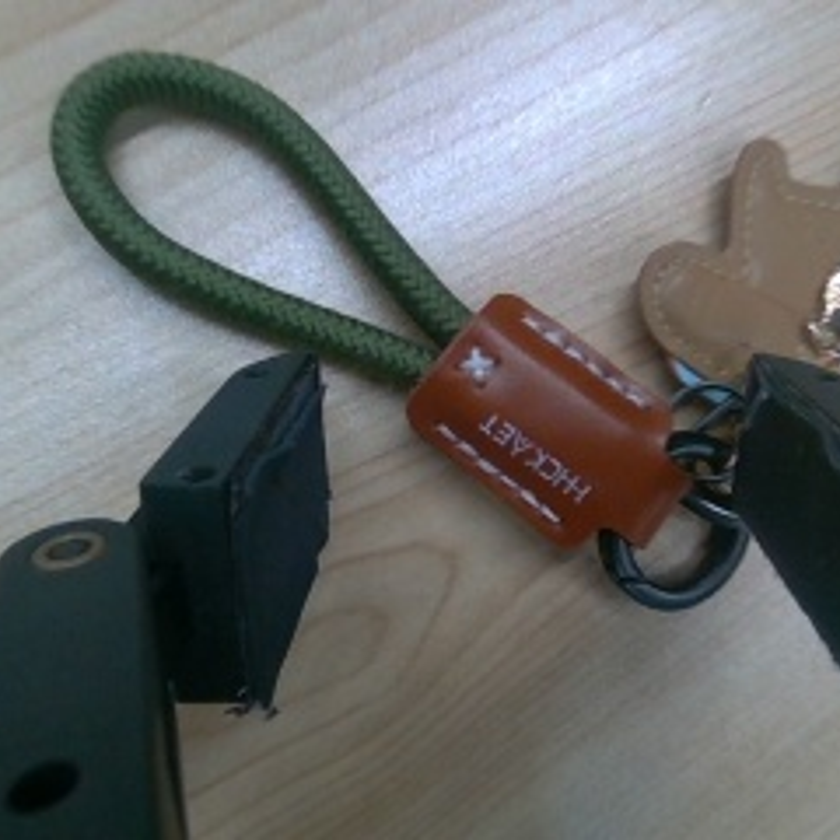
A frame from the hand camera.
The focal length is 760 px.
<question>Where along the depth axis is the tan bear charm seen at (799, 295), counting from the camera?</question>
<answer>12.6 centimeters.</answer>
<question>In this picture, how far from the camera is the orange tag seen at (526, 407)?</question>
<answer>10.7 centimeters.</answer>
<question>Planning a pinch grasp on the orange tag seen at (526, 407): how wide is it?</question>
<answer>2.5 centimeters.</answer>
